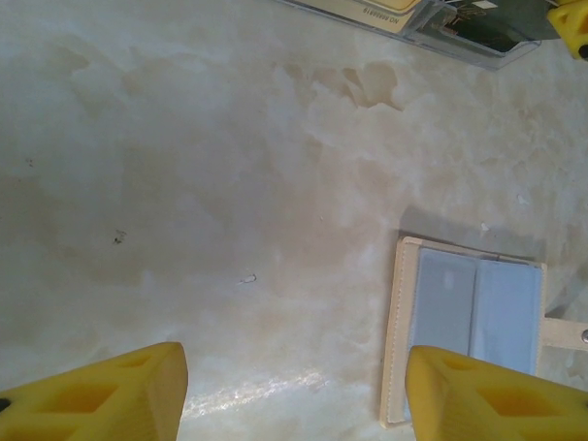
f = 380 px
- Are the camera and the spot at pixel (483,57) separated by more than 0.5 m?
(A) No
(B) Yes
- A
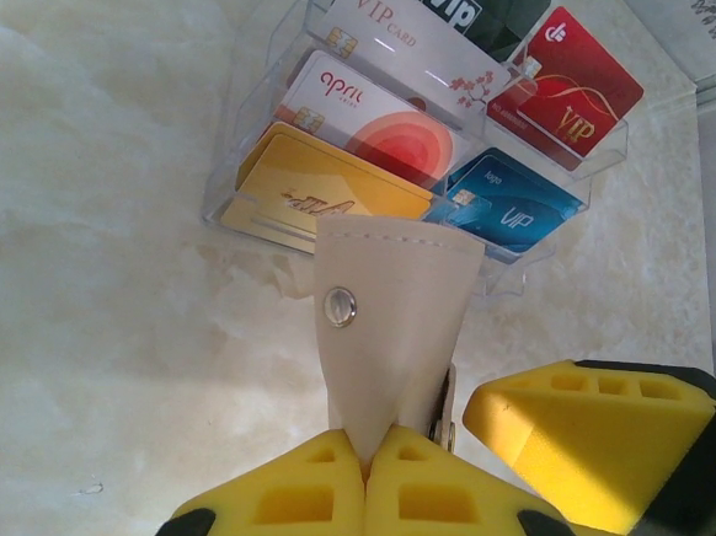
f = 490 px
- Are the camera and the spot at pixel (283,465) separated by more than 0.1 m?
(A) No
(B) Yes
- A
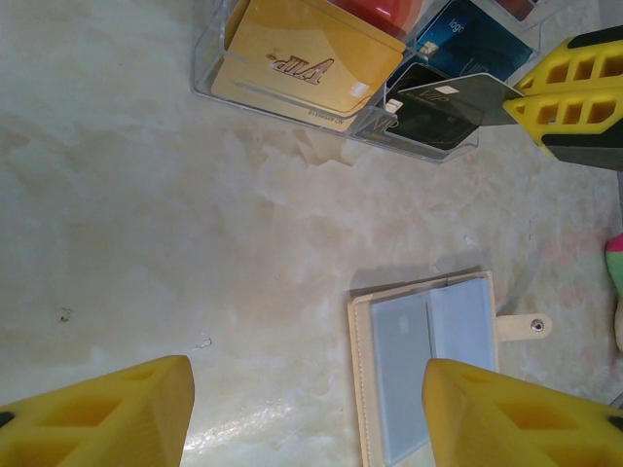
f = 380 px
- Are the camera and the spot at pixel (606,425) separated by more than 0.1 m?
(A) No
(B) Yes
- A
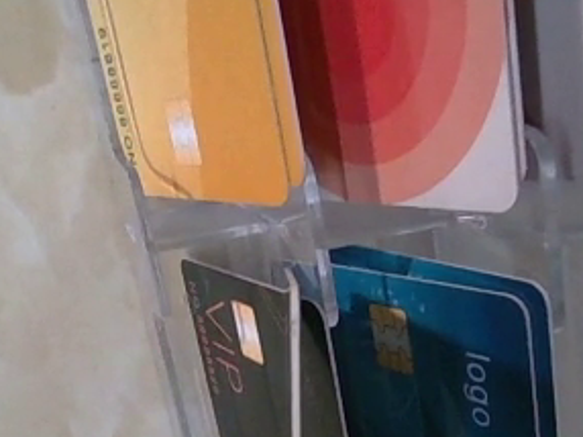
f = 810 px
- Are the camera and the spot at pixel (573,209) separated by more than 0.2 m?
(A) No
(B) Yes
- A
